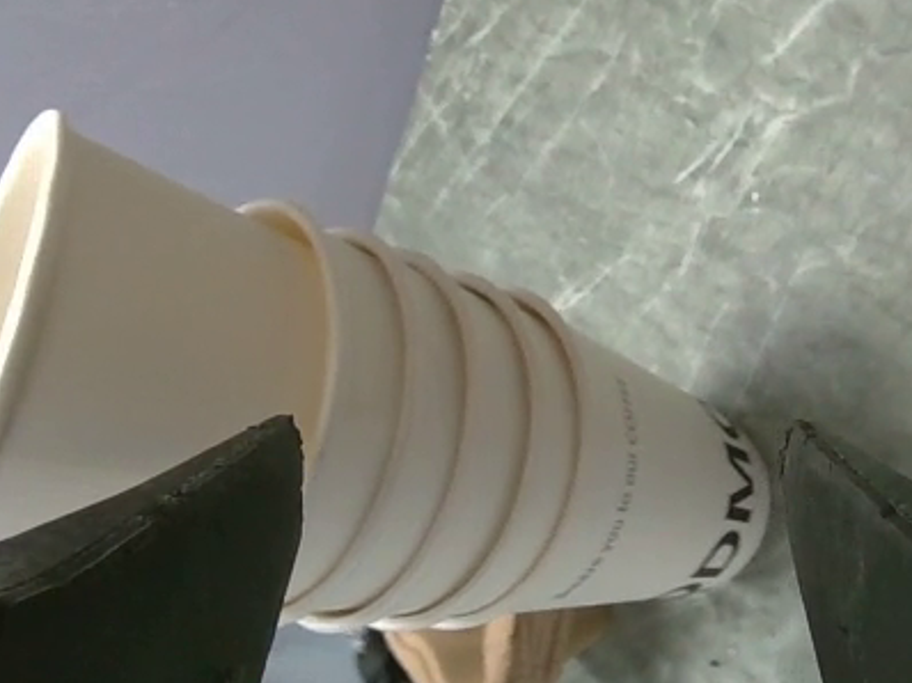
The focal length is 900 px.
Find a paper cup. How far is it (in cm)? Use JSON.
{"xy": [434, 420], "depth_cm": 18.2}
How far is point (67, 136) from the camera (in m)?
0.149
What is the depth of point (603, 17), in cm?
36.5
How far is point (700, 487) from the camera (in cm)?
25.7
